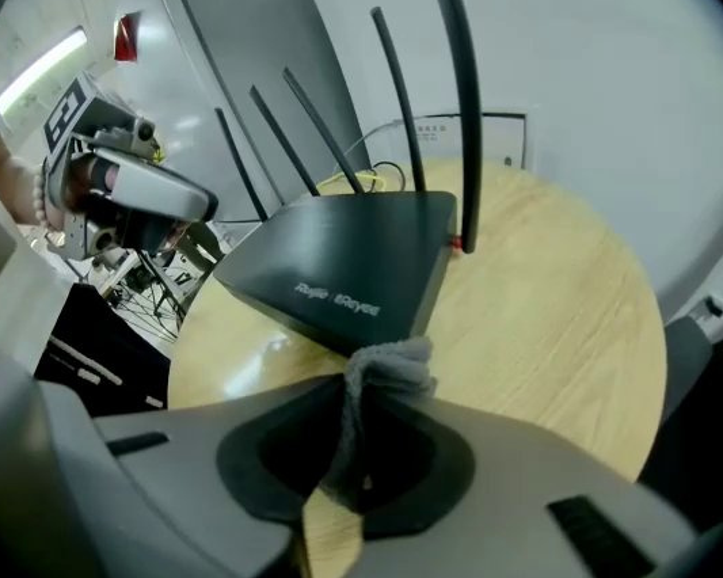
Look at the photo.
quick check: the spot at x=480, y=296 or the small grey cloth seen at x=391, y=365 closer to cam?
The small grey cloth seen at x=391, y=365 is the nearer one.
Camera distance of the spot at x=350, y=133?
Roughly 64.4 centimetres.
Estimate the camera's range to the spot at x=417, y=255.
14.0 centimetres from the camera.
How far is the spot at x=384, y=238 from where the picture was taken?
The camera is 16.3 centimetres from the spot at x=384, y=238.
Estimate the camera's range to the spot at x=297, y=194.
It's 52.3 centimetres away.
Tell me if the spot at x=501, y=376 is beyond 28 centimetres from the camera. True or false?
False
